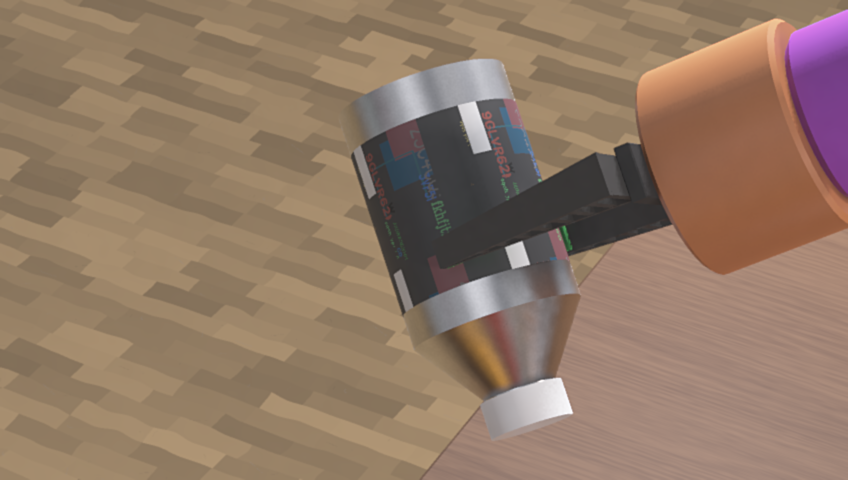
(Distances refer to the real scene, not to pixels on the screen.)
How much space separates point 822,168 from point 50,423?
127.1 cm

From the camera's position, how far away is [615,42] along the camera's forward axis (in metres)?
2.498

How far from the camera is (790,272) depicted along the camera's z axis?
1.145 metres

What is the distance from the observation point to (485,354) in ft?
2.970

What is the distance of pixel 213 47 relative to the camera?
8.158 ft

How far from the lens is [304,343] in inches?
83.80

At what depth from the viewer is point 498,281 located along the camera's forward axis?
90.0 centimetres

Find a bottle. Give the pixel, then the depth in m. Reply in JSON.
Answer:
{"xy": [438, 184], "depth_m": 0.906}

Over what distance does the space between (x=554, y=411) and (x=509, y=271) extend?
5.2 cm

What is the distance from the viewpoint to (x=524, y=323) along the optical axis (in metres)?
0.902

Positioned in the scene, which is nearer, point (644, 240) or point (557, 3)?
point (644, 240)

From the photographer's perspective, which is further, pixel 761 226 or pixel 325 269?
pixel 325 269

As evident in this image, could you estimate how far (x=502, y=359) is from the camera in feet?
2.973

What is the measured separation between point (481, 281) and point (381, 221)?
4.6 centimetres

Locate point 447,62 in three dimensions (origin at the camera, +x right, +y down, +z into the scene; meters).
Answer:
(0.022, -0.166, 2.468)

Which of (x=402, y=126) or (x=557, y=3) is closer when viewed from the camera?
(x=402, y=126)

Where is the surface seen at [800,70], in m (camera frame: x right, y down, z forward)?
(0.122, -0.055, 0.856)

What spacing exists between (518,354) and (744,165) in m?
0.109
